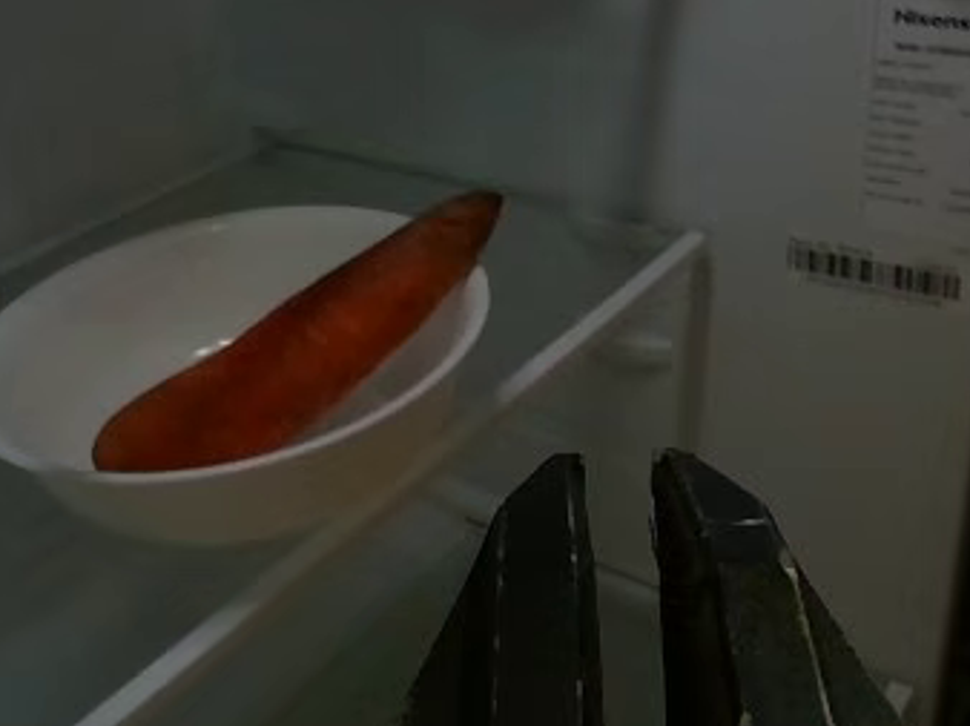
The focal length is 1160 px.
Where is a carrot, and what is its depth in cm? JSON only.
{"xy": [305, 331], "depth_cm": 33.1}
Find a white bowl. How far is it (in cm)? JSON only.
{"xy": [119, 322], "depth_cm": 37.3}
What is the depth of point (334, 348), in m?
0.332
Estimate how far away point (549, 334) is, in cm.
43.3
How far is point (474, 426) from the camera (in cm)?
36.7
